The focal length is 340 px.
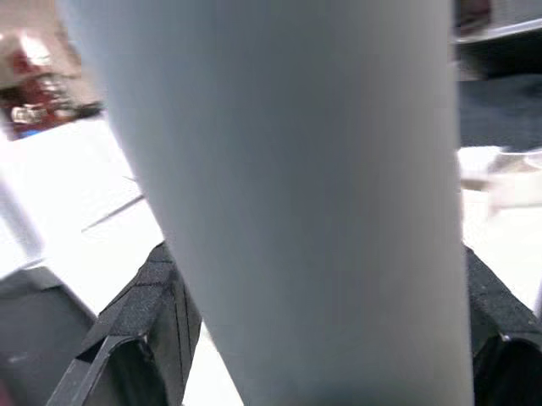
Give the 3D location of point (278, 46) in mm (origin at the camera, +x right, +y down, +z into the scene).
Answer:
(1, -17, 38)

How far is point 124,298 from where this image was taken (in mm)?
67

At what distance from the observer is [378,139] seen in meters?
0.043

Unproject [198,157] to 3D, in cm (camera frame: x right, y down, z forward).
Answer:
(-1.0, -0.5, 4.5)

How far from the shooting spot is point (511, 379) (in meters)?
0.060

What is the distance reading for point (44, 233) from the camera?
36.9 centimetres

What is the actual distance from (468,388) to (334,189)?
0.050 m

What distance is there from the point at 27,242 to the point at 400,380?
411 mm

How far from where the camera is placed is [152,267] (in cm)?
7.4

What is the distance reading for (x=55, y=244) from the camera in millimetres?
346

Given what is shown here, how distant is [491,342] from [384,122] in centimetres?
4.7

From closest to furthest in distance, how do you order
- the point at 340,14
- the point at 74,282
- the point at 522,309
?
the point at 340,14, the point at 522,309, the point at 74,282

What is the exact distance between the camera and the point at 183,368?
0.240 ft

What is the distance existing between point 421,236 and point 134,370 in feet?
0.176

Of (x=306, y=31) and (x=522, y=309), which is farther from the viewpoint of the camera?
(x=522, y=309)

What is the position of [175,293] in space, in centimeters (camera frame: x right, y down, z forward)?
(-2.0, 1.9, 7.0)

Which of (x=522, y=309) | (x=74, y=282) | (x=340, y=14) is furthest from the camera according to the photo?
(x=74, y=282)

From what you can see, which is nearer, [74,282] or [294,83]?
[294,83]

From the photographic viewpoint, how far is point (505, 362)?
0.196ft

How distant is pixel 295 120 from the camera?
4.1cm

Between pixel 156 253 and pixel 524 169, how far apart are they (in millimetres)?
278

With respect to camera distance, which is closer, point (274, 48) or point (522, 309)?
point (274, 48)

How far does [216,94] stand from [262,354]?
4.1 cm
